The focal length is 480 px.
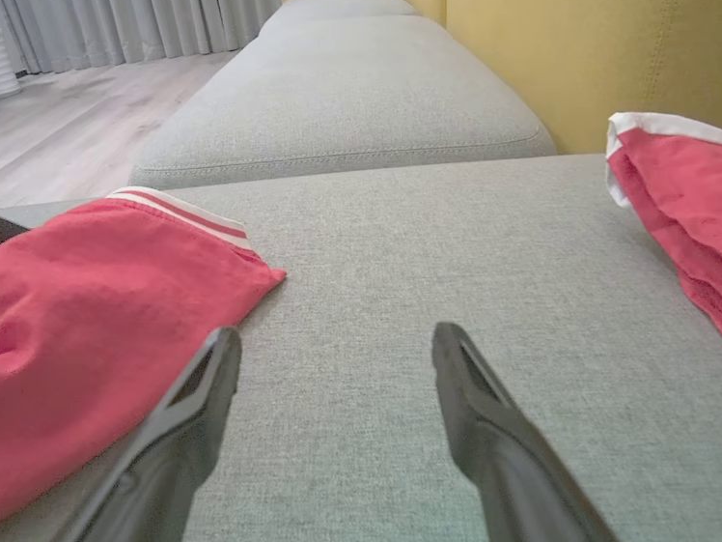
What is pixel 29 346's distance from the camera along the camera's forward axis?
14.9 centimetres

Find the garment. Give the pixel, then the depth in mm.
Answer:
(0,332), 152 mm

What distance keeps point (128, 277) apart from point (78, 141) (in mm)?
2042

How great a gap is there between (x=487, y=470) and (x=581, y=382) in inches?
5.51

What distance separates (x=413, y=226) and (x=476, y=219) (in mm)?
41

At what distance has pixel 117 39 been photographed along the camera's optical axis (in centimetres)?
328.7

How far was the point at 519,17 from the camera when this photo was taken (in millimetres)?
829

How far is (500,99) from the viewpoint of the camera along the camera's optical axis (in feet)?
2.191

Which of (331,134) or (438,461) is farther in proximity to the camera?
(331,134)

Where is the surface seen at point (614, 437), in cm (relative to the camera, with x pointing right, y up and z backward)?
(9.3, -6.1, -17.5)

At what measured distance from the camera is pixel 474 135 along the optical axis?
0.579m

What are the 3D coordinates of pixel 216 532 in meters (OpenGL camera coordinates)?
(-0.048, -0.087, -0.149)

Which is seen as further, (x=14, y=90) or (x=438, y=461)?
(x=14, y=90)

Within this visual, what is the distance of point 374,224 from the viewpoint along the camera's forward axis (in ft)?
1.019

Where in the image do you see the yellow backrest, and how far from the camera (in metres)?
(677, 12), 0.489 metres

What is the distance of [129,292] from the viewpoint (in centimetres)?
18.4

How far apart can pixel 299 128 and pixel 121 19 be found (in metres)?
3.425

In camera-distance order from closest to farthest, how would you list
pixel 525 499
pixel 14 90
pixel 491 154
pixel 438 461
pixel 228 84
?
pixel 525 499
pixel 438 461
pixel 491 154
pixel 228 84
pixel 14 90

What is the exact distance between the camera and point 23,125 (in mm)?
2177
